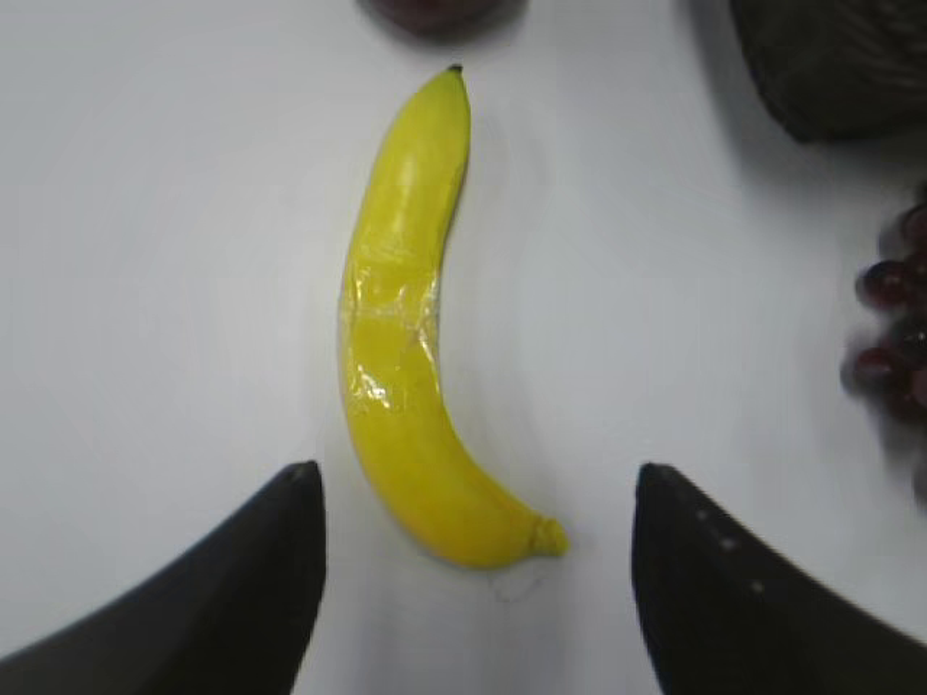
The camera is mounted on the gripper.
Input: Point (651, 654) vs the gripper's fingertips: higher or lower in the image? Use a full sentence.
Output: Point (651, 654) is lower in the image.
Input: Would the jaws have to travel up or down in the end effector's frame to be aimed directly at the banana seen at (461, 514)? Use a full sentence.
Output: To aim directly at the banana seen at (461, 514), the end effector must shift, in its own frame, down.
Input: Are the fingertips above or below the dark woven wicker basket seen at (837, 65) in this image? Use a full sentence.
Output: The fingertips appear below the dark woven wicker basket seen at (837, 65) in the image.
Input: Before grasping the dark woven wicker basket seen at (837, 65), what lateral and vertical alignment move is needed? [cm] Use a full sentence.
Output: The sideways and vertical offset from the gripper's axis to the dark woven wicker basket is 11.2 centimetres to the right and 7.1 centimetres up.
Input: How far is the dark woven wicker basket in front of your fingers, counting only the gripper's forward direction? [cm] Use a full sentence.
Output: In the pointing direction, the distance still to close between the jaws and the dark woven wicker basket is 13.6 centimetres.
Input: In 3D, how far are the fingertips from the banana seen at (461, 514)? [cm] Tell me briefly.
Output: Distance from the fingertips to the banana: 11.3 centimetres.
